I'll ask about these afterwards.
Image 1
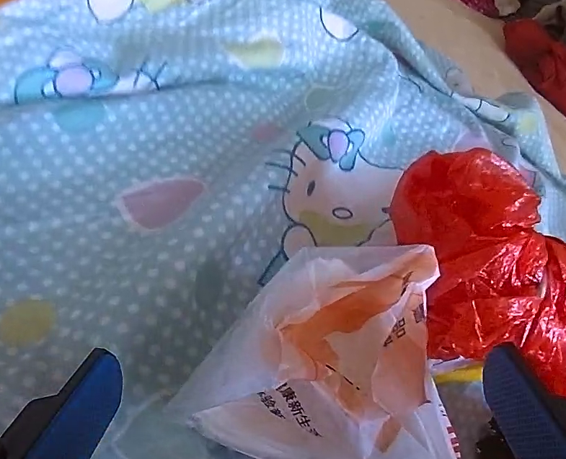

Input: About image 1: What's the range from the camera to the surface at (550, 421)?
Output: Estimated at 7.3 cm.
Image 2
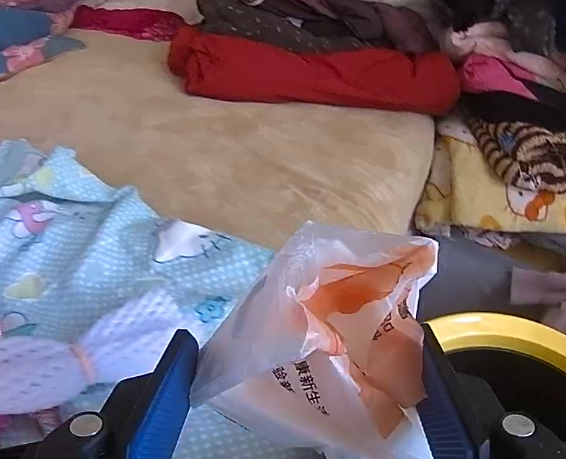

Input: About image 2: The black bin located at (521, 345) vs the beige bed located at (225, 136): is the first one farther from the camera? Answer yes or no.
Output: no
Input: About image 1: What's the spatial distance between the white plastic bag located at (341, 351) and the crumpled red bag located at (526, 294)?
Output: My estimate is 6.6 cm.
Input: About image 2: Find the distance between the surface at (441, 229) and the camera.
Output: It's 79.4 cm away.
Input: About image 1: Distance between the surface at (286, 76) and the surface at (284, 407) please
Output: Just about 18.3 cm.
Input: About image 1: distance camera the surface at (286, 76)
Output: I'd say 23.3 cm.
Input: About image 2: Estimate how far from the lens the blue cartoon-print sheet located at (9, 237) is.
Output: Maybe 34.6 cm.
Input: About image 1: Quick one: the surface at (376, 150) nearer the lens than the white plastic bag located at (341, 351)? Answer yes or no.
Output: no
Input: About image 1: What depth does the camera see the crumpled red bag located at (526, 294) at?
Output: 12.4 cm or so.
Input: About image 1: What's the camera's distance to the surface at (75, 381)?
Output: The surface at (75, 381) sits about 8.8 cm away.
